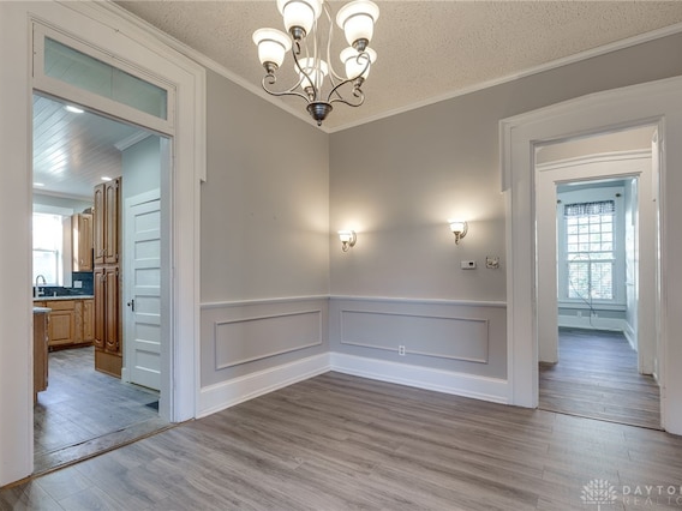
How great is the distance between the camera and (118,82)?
2.64 meters

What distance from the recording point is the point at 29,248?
215cm

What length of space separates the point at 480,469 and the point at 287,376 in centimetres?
224

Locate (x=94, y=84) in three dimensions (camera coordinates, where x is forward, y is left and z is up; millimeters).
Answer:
(2495, 1704, 1180)

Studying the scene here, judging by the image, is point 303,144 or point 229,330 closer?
point 229,330

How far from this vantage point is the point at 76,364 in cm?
512

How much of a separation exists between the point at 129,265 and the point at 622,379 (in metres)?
5.78

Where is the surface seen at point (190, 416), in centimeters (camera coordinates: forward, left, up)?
(304, 126, -135)

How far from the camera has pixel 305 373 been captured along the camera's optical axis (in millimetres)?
4274

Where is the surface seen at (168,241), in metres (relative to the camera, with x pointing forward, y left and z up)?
(2.99, 1.42, 0.11)

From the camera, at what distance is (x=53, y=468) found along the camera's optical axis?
2259mm

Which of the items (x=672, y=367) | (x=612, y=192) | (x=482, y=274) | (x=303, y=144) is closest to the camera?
(x=672, y=367)

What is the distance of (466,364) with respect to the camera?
376 cm

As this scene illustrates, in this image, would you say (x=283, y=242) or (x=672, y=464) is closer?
(x=672, y=464)

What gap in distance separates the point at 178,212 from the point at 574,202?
8.43 m

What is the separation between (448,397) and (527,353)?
86 cm

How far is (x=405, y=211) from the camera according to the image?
13.8 ft

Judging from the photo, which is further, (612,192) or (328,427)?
(612,192)

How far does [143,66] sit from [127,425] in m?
2.83

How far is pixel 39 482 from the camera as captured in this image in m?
2.10

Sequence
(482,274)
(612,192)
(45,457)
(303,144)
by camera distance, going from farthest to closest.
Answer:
(612,192) > (303,144) > (482,274) > (45,457)

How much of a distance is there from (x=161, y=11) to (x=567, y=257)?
881cm

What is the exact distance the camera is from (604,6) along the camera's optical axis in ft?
8.70
